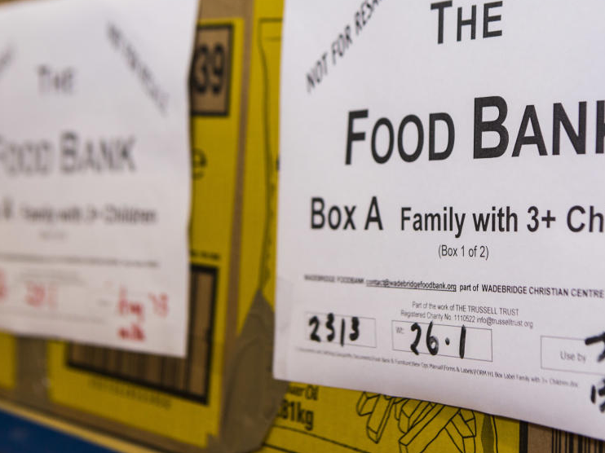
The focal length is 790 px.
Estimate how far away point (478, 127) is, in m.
0.323
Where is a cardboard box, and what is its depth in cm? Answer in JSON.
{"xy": [215, 204], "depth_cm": 39.7}
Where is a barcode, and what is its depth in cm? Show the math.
Pixel: (165, 366)
Opposite edges: (76, 368), (211, 323)
Size in the image = √((211 − 76)² + (368 − 323)²) = 142 px
Real size ≈ 7.3 cm
Distance from the camera = focal length × real size ÷ size in the image = 790 × 7.3 ÷ 142 = 40.6 cm
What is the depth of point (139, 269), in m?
0.415
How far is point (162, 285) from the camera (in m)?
0.407
